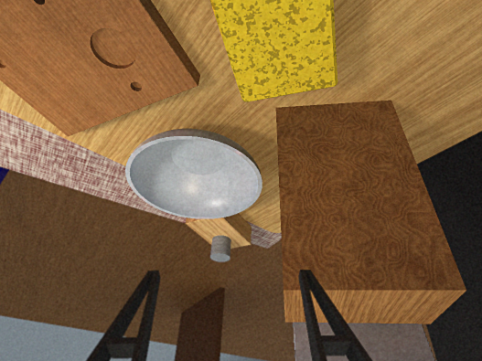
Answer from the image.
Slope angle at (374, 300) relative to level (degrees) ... 0
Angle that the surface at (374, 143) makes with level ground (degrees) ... 90
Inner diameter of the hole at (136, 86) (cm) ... 0.9
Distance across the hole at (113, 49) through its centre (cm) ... 3.1
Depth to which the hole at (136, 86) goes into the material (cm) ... 0.4
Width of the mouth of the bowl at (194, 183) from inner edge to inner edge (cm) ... 11.7
